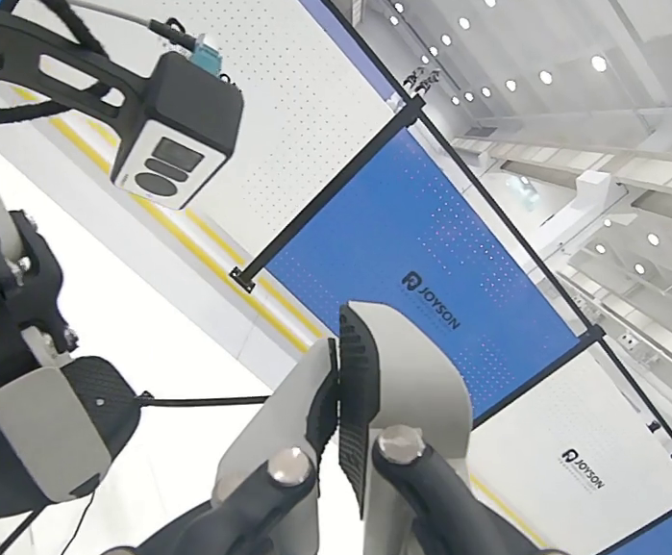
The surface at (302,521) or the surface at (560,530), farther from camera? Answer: the surface at (560,530)
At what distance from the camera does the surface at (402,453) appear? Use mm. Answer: 81 millimeters
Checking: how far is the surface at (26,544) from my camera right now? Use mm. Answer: 272 millimeters
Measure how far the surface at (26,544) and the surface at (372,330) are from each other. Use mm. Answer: 296 millimeters
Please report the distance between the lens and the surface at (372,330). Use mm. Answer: 103 millimeters
